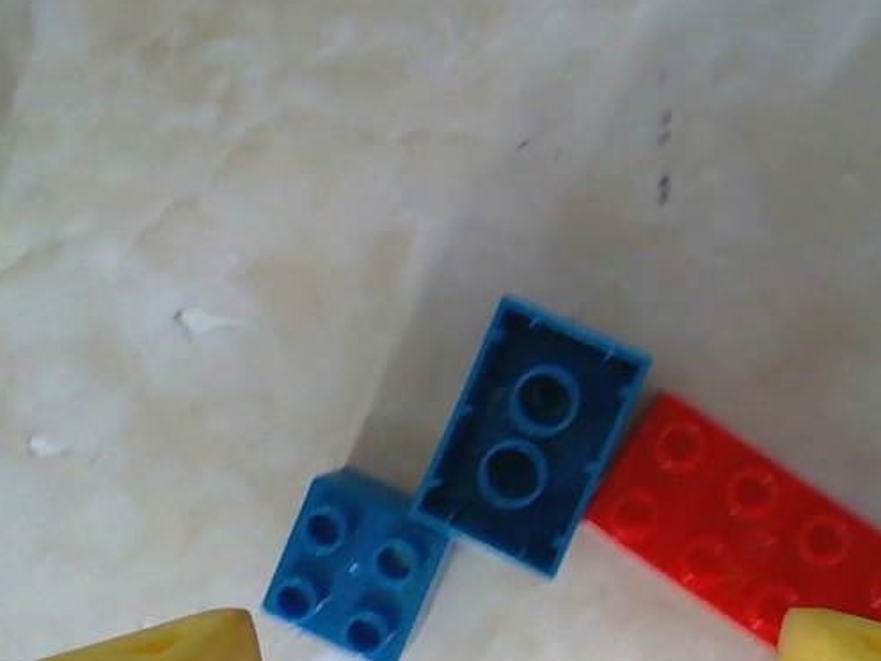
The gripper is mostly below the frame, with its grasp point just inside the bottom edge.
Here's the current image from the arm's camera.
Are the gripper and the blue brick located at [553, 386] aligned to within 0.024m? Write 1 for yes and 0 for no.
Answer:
1
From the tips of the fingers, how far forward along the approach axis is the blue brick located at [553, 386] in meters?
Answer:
0.058m
